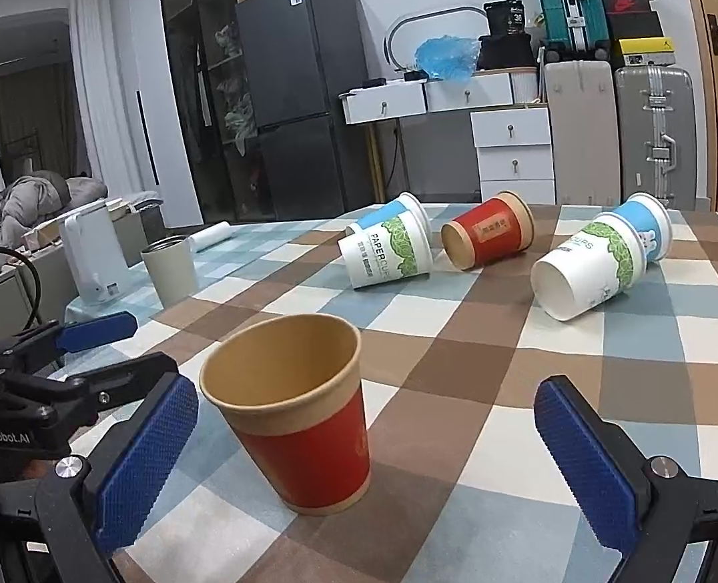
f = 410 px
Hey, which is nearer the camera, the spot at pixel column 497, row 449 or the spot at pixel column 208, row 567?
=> the spot at pixel column 208, row 567
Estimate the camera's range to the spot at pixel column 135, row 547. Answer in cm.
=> roughly 17 cm
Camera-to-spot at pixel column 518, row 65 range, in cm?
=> roughly 147 cm
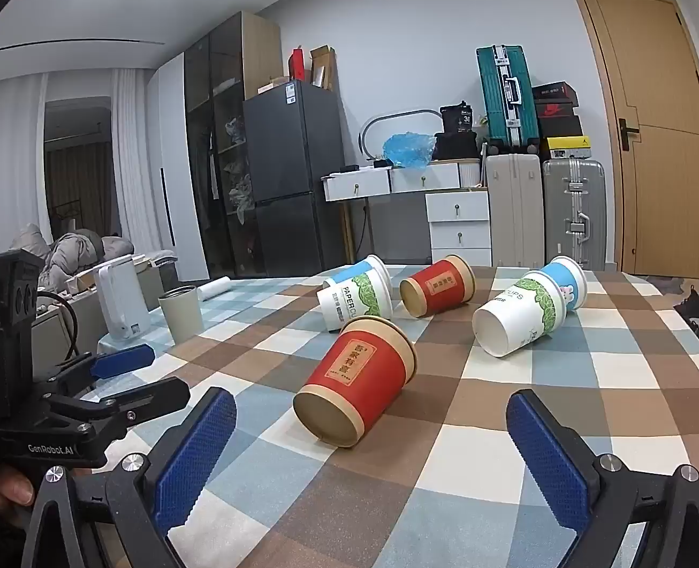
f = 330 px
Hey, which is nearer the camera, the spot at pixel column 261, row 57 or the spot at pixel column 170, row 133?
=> the spot at pixel column 261, row 57
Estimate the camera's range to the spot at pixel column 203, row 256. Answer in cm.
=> roughly 279 cm
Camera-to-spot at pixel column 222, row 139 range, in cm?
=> roughly 236 cm
